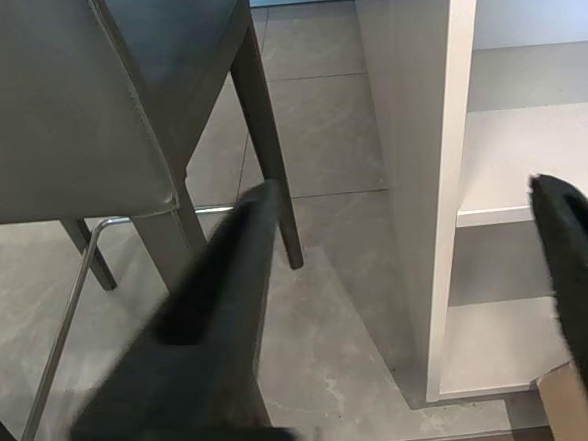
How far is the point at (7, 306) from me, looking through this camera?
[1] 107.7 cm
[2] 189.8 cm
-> 1
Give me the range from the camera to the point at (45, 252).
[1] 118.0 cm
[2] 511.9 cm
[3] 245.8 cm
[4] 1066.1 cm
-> 1
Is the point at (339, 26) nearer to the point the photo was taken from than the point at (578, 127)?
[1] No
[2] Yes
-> 1
